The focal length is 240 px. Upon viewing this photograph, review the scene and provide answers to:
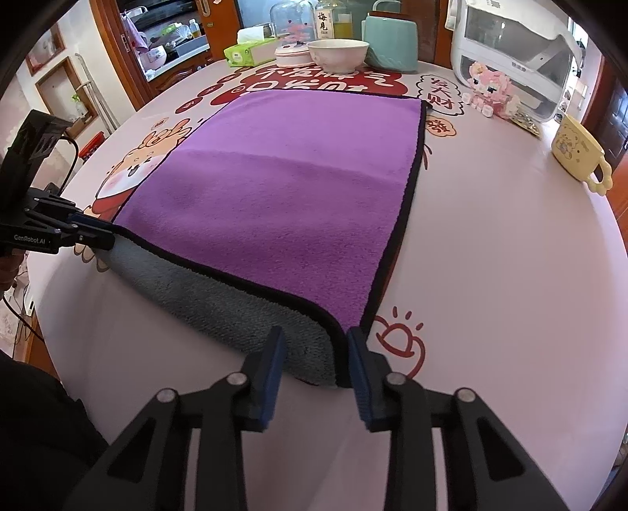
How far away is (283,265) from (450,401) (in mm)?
121

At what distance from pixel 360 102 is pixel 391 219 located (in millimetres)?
197

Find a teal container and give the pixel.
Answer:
[391, 46]

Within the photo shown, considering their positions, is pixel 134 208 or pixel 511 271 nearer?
pixel 511 271

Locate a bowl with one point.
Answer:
[338, 55]

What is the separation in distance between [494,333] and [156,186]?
0.341m

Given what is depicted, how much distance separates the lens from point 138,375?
0.432ft

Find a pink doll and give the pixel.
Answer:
[491, 88]

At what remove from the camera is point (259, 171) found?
20.0 centimetres

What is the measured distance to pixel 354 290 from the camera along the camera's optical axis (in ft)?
0.467

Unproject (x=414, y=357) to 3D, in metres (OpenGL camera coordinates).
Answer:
(0.058, -0.051, -0.125)

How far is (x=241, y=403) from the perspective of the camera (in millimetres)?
69

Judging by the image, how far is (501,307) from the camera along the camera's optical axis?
13.0 centimetres

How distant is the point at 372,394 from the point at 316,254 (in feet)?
0.329

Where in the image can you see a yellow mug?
[578,157]

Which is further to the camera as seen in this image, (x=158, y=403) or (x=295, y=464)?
(x=295, y=464)

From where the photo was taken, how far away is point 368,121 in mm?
226

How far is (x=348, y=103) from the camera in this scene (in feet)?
0.818

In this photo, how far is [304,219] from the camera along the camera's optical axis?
169mm

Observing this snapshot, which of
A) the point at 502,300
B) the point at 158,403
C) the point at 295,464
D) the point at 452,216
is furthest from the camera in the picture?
the point at 452,216

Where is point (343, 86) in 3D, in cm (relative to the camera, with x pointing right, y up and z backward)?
(4.5, 28.6, -29.2)

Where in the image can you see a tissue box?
[251,53]

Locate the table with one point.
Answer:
(491, 235)
